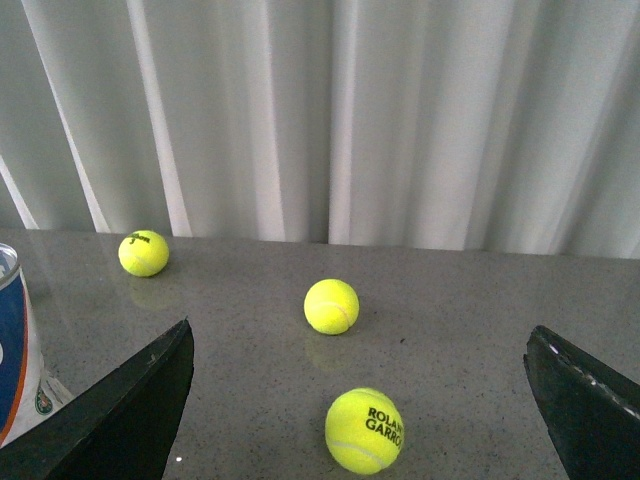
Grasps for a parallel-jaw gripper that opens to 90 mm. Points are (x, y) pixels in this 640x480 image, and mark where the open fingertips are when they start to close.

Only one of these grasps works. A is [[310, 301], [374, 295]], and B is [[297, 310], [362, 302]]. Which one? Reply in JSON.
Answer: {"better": "B", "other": "finger_hits_object"}

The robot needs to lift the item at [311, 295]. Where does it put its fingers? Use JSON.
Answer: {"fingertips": [[298, 307], [365, 308]]}

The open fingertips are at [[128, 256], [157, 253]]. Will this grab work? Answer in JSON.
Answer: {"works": false, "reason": "too_narrow"}

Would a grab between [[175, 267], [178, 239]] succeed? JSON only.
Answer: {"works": false, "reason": "misses"}

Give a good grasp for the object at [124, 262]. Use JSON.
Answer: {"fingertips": [[113, 257], [173, 252]]}

